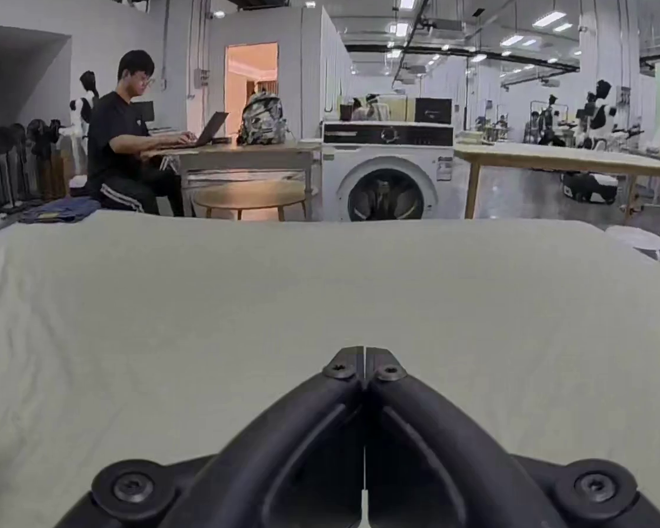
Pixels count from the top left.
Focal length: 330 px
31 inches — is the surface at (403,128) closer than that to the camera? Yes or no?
no
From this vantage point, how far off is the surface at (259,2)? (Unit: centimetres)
about 484.3 centimetres
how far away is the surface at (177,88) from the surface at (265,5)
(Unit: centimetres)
about 232.9 centimetres
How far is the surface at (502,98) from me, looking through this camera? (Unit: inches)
about 258.3 inches
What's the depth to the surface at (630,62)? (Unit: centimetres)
about 367.1 centimetres
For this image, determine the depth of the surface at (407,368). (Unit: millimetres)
about 422 millimetres
